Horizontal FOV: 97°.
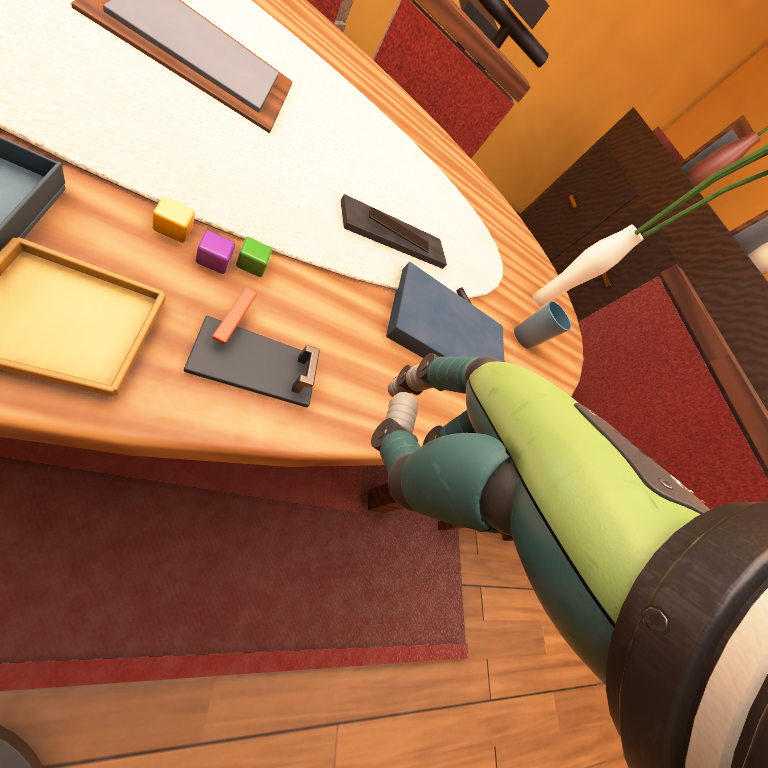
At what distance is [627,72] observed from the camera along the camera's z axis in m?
2.345

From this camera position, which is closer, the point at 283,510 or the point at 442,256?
the point at 442,256

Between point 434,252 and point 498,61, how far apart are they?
888mm

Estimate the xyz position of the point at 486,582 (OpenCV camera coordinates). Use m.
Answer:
(0.402, 0.779, 1.328)

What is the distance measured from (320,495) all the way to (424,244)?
2.678 feet

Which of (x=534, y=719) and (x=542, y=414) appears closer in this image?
(x=542, y=414)

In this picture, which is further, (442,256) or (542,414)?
(442,256)

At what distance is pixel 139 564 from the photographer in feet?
2.597

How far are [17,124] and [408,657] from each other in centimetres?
135.7

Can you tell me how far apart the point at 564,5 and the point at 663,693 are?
10.891 feet

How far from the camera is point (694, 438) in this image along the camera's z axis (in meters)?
1.025

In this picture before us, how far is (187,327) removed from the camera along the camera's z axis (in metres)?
0.354

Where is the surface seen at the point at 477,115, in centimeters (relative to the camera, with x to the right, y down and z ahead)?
(32.6, -93.6, 118.0)

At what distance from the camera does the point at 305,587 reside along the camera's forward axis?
3.145ft

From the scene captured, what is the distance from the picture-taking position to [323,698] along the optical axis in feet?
2.927

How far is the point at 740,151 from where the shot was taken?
1583mm

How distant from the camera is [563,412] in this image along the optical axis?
9.6cm

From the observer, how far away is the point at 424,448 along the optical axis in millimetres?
116

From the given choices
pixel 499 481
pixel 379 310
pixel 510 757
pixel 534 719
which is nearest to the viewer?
pixel 499 481

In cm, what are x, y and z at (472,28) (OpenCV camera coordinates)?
(26.0, -104.5, 99.4)

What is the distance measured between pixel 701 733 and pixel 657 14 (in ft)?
11.613

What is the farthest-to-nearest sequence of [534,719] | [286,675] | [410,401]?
[534,719]
[286,675]
[410,401]

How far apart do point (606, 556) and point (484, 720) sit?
150.7cm
